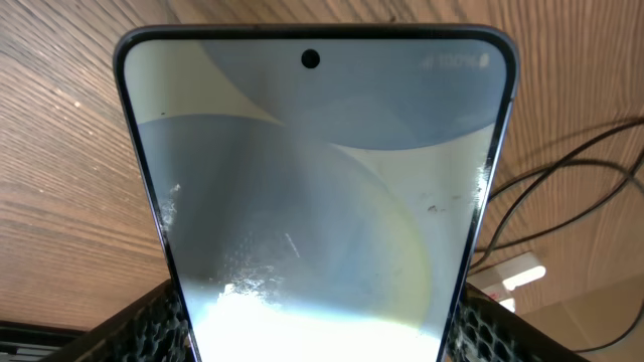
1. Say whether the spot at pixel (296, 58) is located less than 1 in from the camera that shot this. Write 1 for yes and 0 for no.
0
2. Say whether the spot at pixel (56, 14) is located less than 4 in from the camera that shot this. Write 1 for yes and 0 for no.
0
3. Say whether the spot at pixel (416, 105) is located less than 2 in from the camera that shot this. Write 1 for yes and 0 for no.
0
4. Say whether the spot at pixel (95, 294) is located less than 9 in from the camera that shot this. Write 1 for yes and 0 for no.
0
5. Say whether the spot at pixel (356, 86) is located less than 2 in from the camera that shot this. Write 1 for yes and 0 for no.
0
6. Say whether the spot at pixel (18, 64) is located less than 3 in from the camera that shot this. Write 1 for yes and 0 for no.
0
